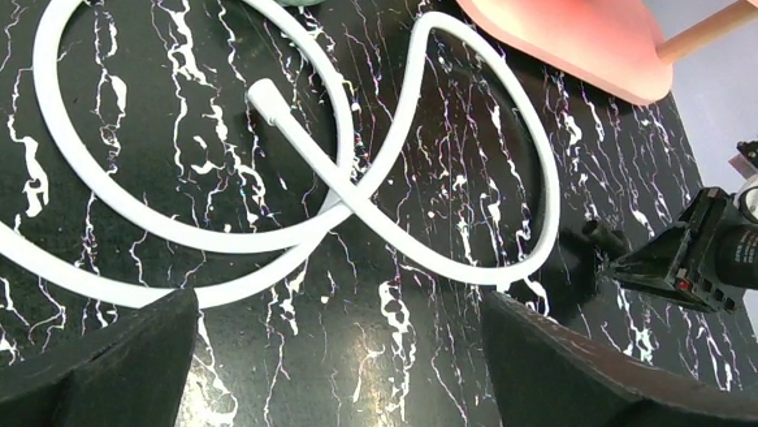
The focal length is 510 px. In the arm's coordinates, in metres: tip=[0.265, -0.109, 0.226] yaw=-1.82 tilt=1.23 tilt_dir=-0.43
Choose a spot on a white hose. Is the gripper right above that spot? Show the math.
White hose: pixel (299, 237)
Spot straight below the gripper: (186, 356)
Error right in the picture ≈ 0.067 m
Error up in the picture ≈ 0.086 m
Picture right, in the arm's axes = (cos(yaw), sin(yaw)) = (cos(-1.82), sin(-1.82)) = (-0.247, -0.969)
Picture up, in the arm's axes = (-sin(yaw), cos(yaw)) = (0.969, -0.247)
Move = error right · picture right + error up · picture up = 0.067 · (-0.247, -0.969) + 0.086 · (0.969, -0.247) = (0.067, -0.086) m
New position = tip + move = (0.265, -0.109) + (0.067, -0.086) = (0.332, -0.195) m
Length of the move = √(0.067² + (-0.086)²) = 0.109 m
Lined up (within 0.02 m)? 0.109 ≥ 0.02, so no
